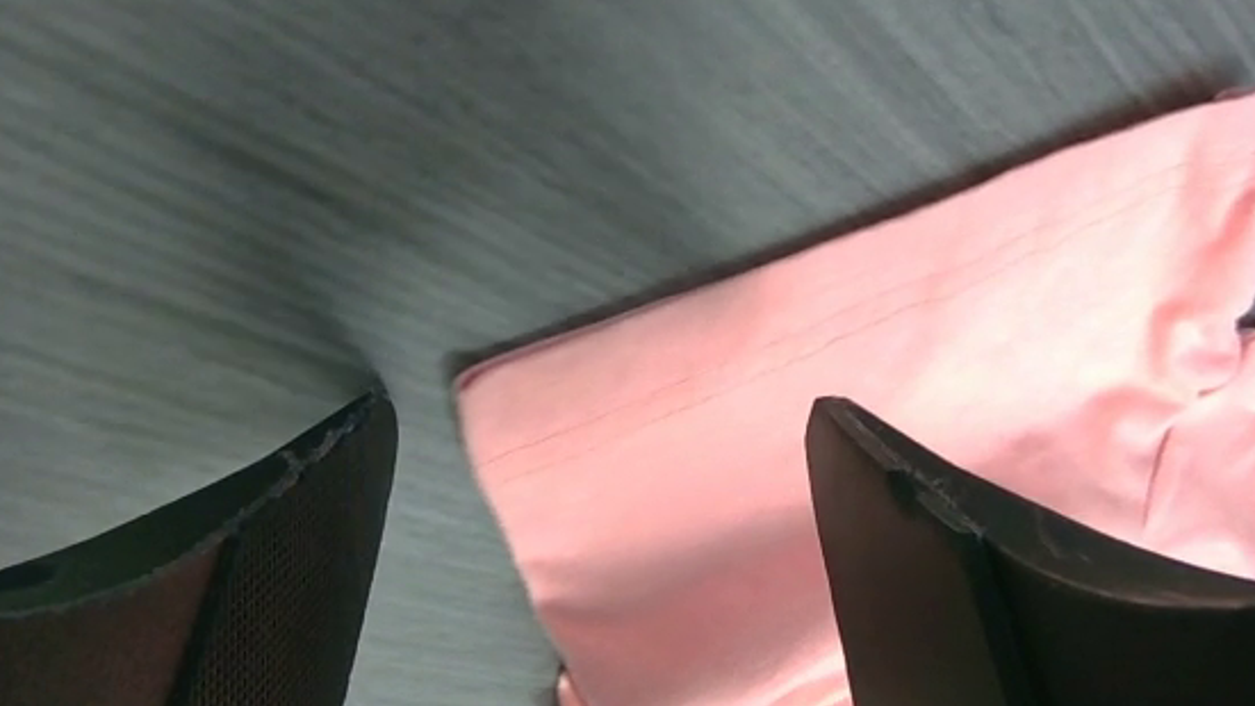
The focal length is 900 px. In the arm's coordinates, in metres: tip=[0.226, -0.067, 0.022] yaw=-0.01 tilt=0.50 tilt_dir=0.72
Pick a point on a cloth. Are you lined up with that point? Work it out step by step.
Cloth: at (1037, 324)
Spot straight below the gripper: (579, 369)
Gap right in the image ≈ 0.111 m
Gap up in the image ≈ -0.017 m, after correcting for the viewing angle (in raw pixels, the point is above the landing spot)
Image right, in the arm's axes = (cos(yaw), sin(yaw)) = (cos(-0.01), sin(-0.01)) = (1.000, -0.010)
Image up, in the arm's axes = (-sin(yaw), cos(yaw)) = (0.010, 1.000)
Move = gap right · image right + gap up · image up = 0.111 · (1.000, -0.010) + (-0.017) · (0.010, 1.000) = (0.111, -0.018) m
Goal = tip + move = (0.226, -0.067) + (0.111, -0.018) = (0.337, -0.085) m
Distance to move = √(0.111² + (-0.018)²) = 0.112 m
Lined up (within 0.02 m)? 0.112 ≥ 0.02, so no
